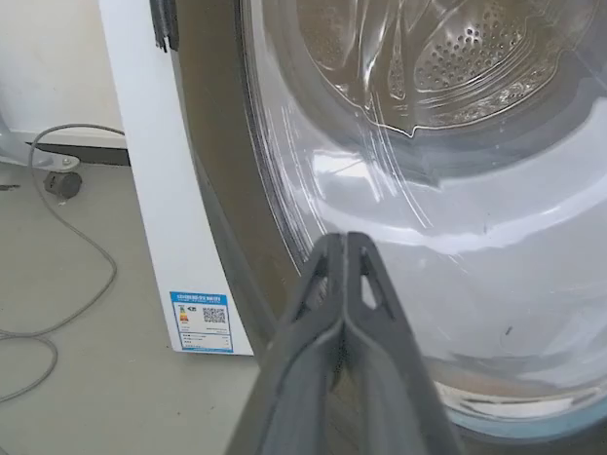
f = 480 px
Determine whether pixel (118, 384) or pixel (74, 179) is closer to the camera.
Pixel (118, 384).
What depth would a depth sensor at the camera report for pixel (56, 312)? In millimetres, please.
771 mm.
Is it more than 510 mm from the camera to pixel (128, 208)? (Y/N)
Y.
How far away does pixel (111, 387) sit from the point where this was shot? In millimetres, please.
658 mm.
